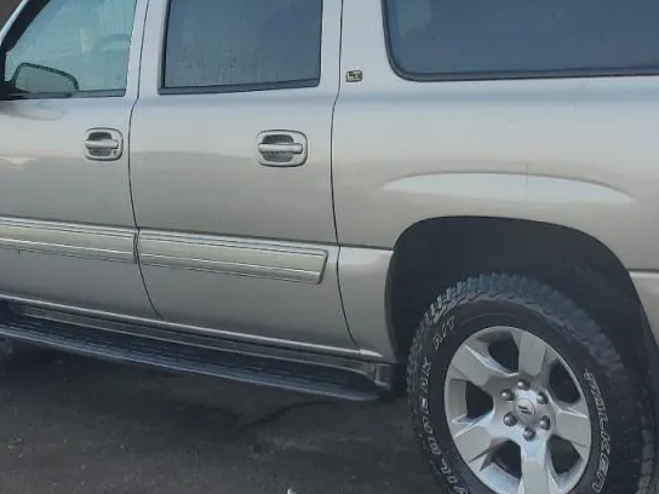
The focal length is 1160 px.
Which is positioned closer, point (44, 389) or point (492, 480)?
point (492, 480)

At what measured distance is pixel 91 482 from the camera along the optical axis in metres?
4.33

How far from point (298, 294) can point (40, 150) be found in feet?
4.59

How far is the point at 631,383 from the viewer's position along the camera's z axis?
3116 mm

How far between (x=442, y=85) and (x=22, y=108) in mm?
2069

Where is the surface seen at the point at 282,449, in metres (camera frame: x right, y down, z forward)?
(-0.16, 0.75, 4.47)

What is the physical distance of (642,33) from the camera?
3029mm

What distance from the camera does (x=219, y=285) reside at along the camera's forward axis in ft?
13.6

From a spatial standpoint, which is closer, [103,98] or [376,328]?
[376,328]

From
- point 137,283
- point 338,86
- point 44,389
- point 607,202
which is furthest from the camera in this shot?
point 44,389

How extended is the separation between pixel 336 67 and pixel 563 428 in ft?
4.38

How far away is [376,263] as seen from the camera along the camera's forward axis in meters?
3.63

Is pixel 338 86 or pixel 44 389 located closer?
pixel 338 86

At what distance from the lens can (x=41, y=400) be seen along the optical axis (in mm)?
5340

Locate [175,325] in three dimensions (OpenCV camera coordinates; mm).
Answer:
(-559, 285, 4457)

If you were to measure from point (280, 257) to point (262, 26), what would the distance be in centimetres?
80

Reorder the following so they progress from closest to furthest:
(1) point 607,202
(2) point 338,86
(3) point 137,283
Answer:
1. (1) point 607,202
2. (2) point 338,86
3. (3) point 137,283

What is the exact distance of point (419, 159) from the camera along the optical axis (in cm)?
344

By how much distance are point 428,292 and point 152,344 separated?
1.29 m

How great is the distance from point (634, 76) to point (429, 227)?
2.69ft

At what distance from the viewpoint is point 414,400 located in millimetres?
3599

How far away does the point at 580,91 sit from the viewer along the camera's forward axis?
123 inches

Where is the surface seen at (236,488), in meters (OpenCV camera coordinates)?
(-0.31, 0.83, 4.14)
